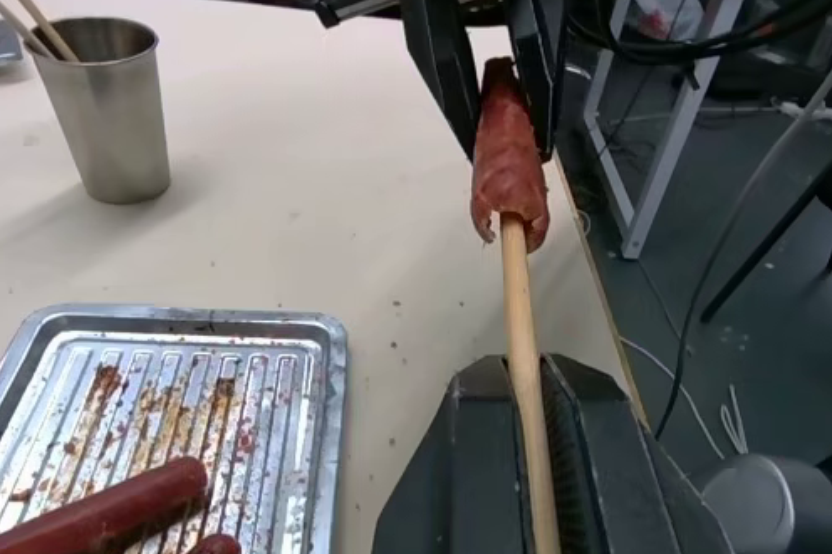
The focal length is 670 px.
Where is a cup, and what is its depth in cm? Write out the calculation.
Position in the image: (103, 108)
Opposite edges: (90, 19), (108, 202)
Span in pixels = √((108 − 90)² + (202 − 19)²) = 184 px
True span ≈ 9.9 cm
Depth = focal length × true span ÷ span in pixels = 670 × 9.9 ÷ 184 = 36.0 cm
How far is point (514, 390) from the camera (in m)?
0.08
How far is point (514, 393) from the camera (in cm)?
8.0
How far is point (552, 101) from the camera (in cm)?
18.1
